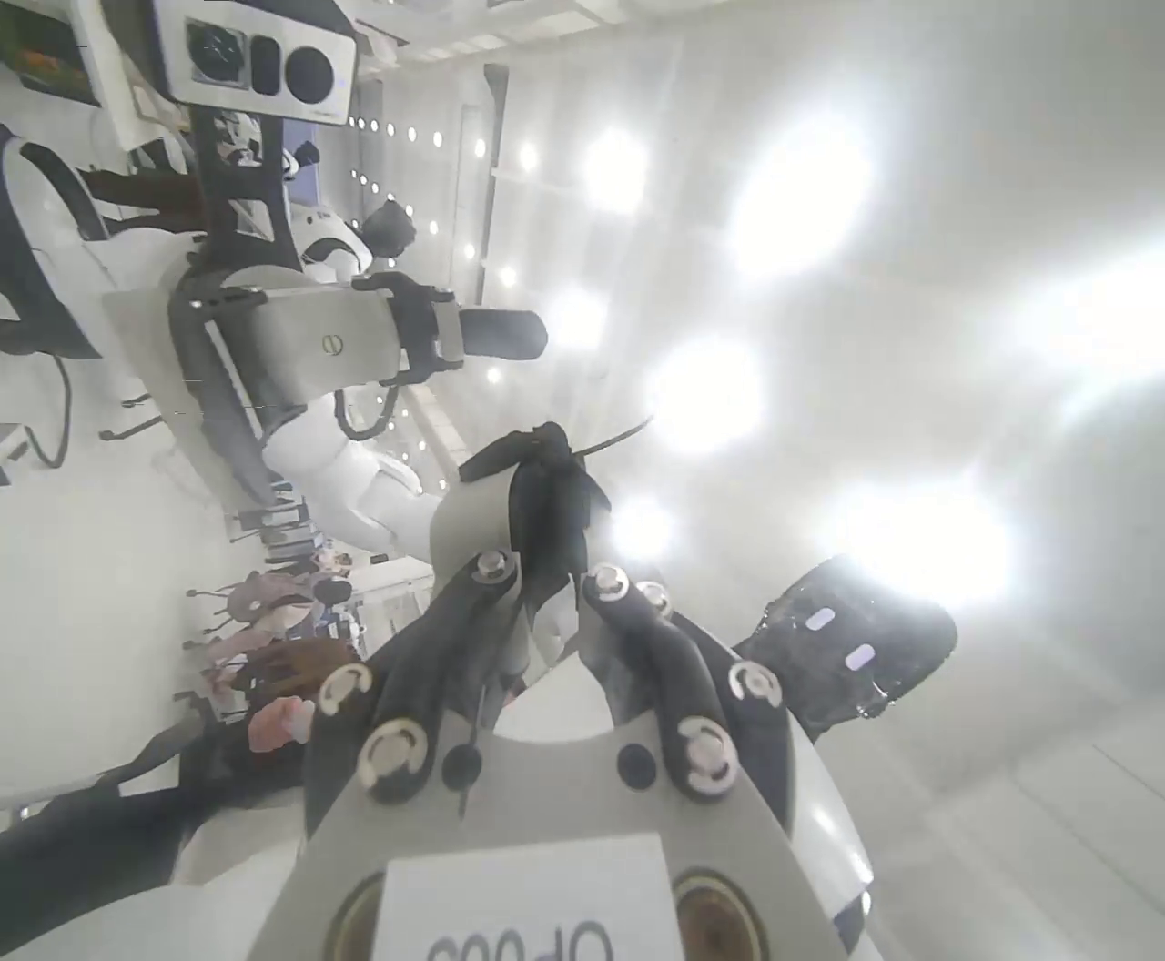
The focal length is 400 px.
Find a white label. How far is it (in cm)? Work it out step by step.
Pixel: (531, 895)
Endpoints: (380, 896), (673, 896)
Size in pixels = 673 - 380 = 293 px
Actual size ~ 3.3 cm
Depth = focal length * actual size / size in pixels = 400 * 3.3 / 293 = 4.5 cm
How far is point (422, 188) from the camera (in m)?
6.014
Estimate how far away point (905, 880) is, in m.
3.335
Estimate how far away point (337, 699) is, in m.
0.071
